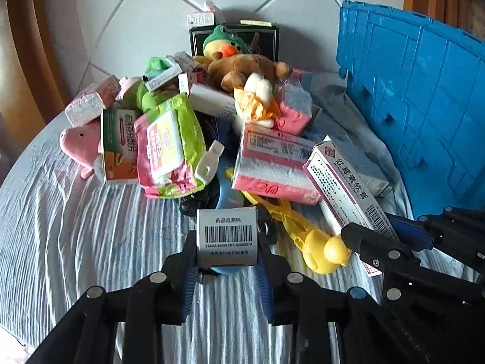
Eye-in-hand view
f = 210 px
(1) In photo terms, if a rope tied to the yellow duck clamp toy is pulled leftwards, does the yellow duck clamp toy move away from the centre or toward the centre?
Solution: toward the centre
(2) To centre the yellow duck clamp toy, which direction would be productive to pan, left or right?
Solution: right
